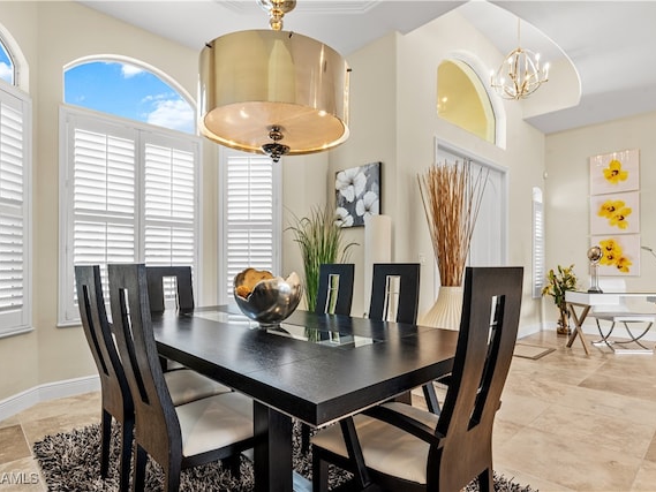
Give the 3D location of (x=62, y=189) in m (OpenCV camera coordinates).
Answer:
(-2.08, -0.44, 3.10)

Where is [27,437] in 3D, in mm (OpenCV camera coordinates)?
(-1829, 1163, 2397)

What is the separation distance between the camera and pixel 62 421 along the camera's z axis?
2.63 m

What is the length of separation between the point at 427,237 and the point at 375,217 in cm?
81

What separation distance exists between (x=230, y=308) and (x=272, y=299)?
3.26ft

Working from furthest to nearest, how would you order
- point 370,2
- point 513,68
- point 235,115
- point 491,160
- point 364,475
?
point 491,160 → point 513,68 → point 370,2 → point 235,115 → point 364,475

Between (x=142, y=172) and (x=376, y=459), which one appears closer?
(x=376, y=459)

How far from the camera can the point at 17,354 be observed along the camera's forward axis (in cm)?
282

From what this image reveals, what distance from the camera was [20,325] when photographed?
2.82 meters

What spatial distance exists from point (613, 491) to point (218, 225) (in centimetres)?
351

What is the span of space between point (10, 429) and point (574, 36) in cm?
548

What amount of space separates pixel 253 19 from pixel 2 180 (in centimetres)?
230

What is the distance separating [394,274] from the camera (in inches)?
94.1

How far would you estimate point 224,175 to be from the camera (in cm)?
401

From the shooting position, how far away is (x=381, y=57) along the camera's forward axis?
3.75 metres

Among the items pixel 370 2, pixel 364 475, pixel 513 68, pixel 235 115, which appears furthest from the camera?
pixel 513 68

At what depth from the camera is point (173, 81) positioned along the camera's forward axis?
3.79 meters

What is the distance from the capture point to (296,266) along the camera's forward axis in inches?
162

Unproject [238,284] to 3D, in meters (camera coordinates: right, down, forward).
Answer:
(-0.50, 0.21, 2.19)

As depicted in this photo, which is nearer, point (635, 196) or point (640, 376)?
point (640, 376)

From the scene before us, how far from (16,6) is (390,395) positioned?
363 centimetres

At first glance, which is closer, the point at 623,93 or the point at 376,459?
the point at 376,459

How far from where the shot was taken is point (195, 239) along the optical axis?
3851mm
